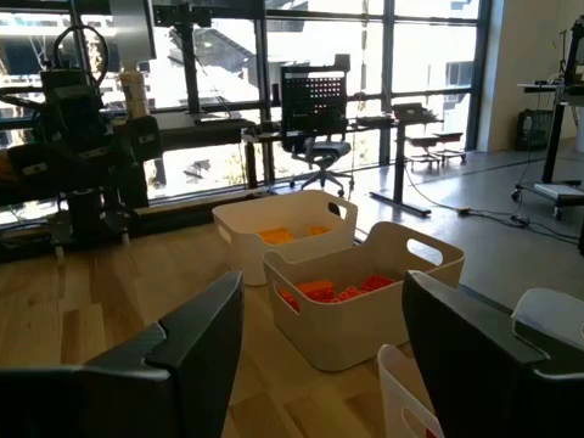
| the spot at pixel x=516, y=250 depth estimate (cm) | 258.8 |
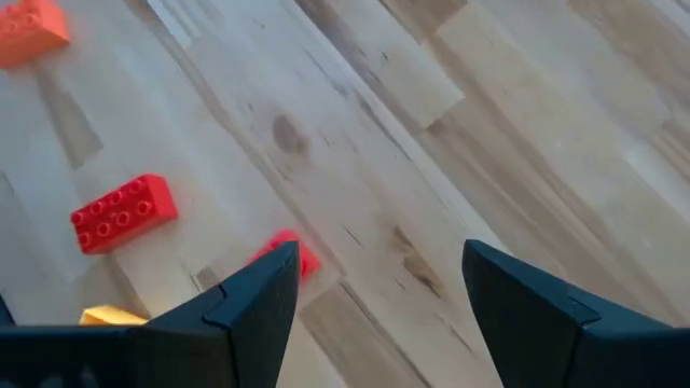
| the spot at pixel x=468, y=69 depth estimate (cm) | 22.8 |
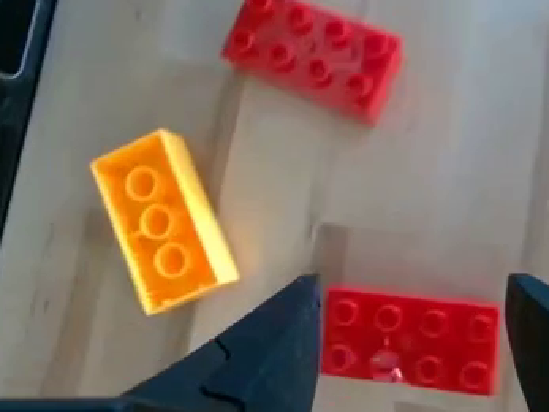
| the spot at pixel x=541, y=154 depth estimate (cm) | 18.6 |
